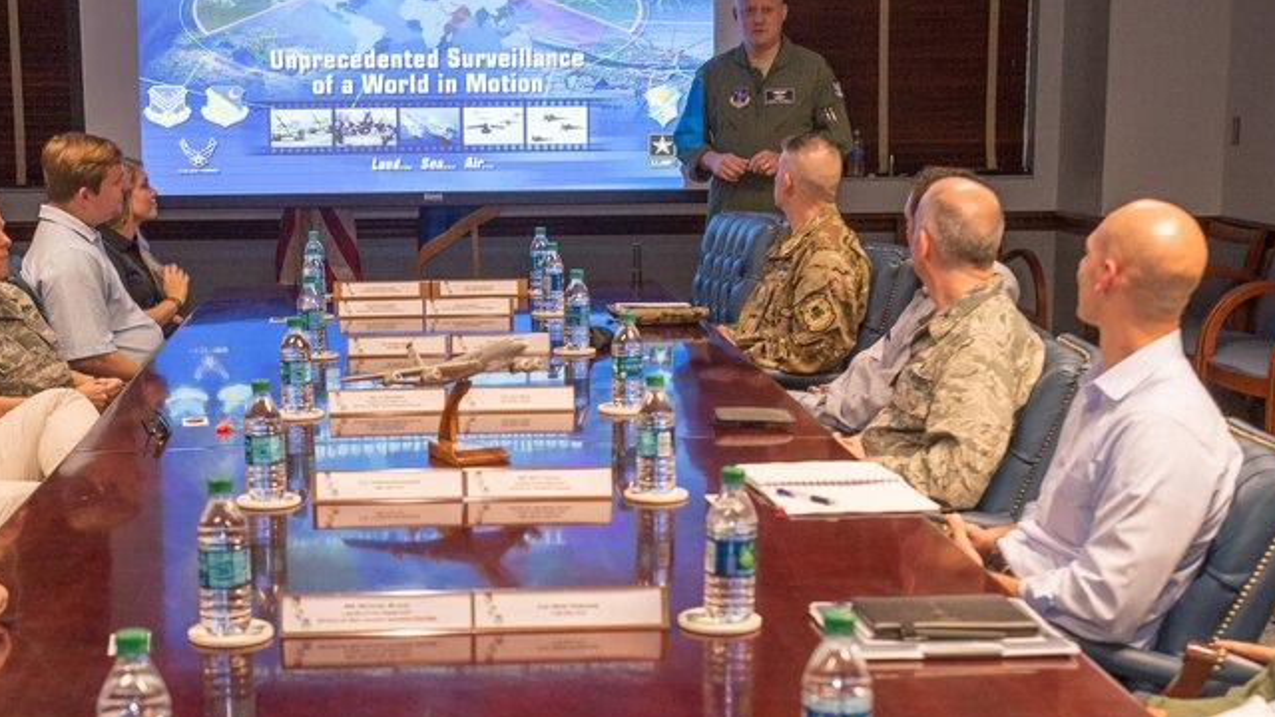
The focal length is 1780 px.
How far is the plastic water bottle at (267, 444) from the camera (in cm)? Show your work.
Endpoints: (264, 379), (261, 509)
Actual span ≈ 21.0 cm
Span in the image = sqrt((264 - 261)^2 + (509 - 379)^2) = 130 px
Distance from the camera = focal length * actual span / span in the image = 1780 * 21.0 / 130 = 287.5 cm
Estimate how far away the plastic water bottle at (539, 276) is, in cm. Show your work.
Endpoints: (543, 225), (535, 315)
Actual span ≈ 28.1 cm
Span in the image = sqrt((543 - 535)^2 + (315 - 225)^2) = 90 px
Distance from the camera = focal length * actual span / span in the image = 1780 * 28.1 / 90 = 555.8 cm
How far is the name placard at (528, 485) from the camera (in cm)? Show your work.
Endpoints: (463, 485), (613, 484)
Actual span ≈ 23.5 cm
Span in the image = sqrt((613 - 463)^2 + (485 - 484)^2) = 150 px
Distance from the camera = focal length * actual span / span in the image = 1780 * 23.5 / 150 = 278.9 cm
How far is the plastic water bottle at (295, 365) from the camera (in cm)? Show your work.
Endpoints: (296, 317), (296, 413)
Actual span ≈ 20.5 cm
Span in the image = 413 - 317 = 96 px
Distance from the camera = focal length * actual span / span in the image = 1780 * 20.5 / 96 = 380.1 cm
